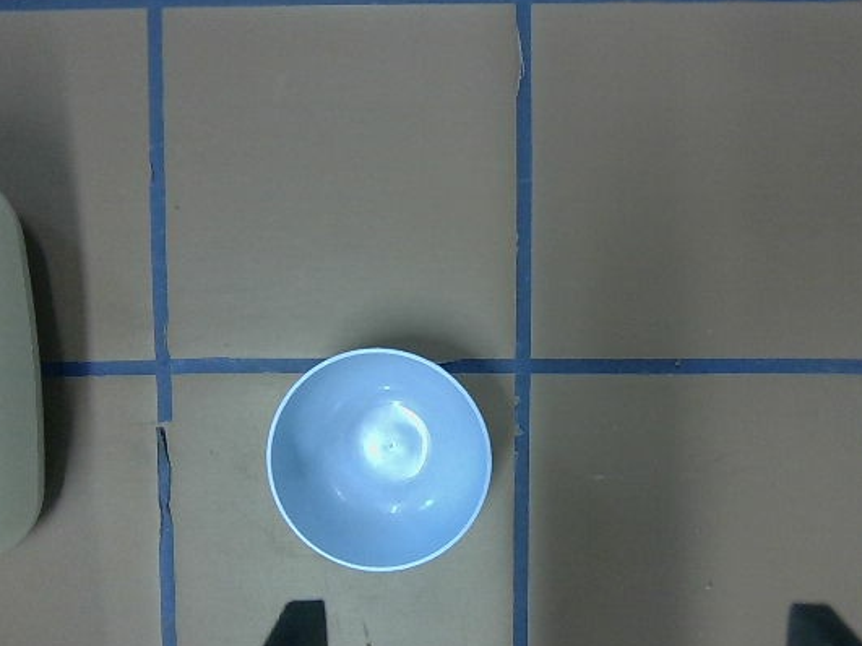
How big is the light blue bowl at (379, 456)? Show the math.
True span ≈ 13.8 cm
Opposite edges: (267, 460), (491, 460)
Span in pixels = 491 - 267 = 224 px
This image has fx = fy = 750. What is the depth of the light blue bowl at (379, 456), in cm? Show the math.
Depth = focal length · true span / span in pixels = 750 · 13.8 / 224 = 46.2 cm
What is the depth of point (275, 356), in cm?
51.2
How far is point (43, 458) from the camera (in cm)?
51.0
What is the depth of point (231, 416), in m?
0.516
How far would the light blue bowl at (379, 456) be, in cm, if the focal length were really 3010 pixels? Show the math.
Depth = focal length · true span / span in pixels = 3010 · 13.8 / 224 = 185.4 cm
